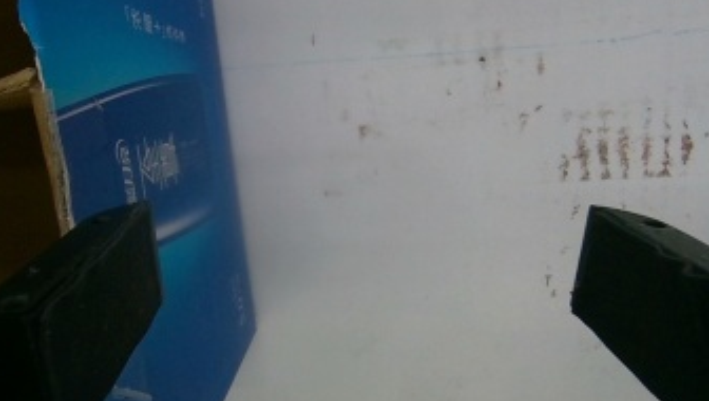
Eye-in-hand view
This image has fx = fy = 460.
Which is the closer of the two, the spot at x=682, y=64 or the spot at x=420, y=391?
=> the spot at x=682, y=64
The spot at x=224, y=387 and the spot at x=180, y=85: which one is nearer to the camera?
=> the spot at x=180, y=85
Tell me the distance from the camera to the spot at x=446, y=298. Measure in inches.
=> 11.5 inches
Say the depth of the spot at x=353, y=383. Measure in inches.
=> 12.1 inches
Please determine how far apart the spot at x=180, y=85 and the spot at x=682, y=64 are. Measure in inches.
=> 10.3 inches
